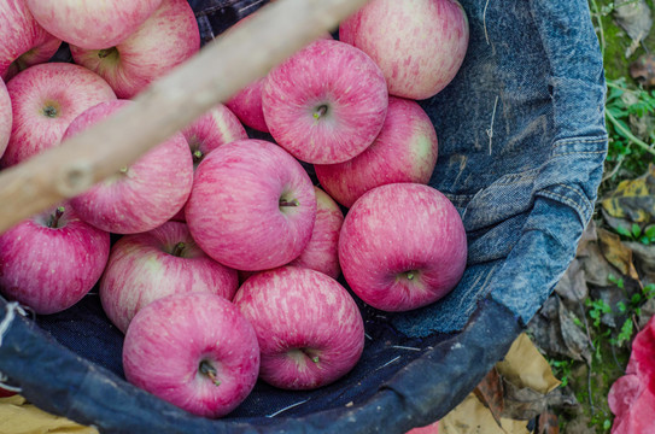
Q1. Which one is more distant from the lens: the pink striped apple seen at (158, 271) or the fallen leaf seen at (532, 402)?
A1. the fallen leaf

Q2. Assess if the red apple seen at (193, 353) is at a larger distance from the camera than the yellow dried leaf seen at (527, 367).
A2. no

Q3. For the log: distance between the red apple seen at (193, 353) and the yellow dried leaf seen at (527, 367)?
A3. 31.5 centimeters

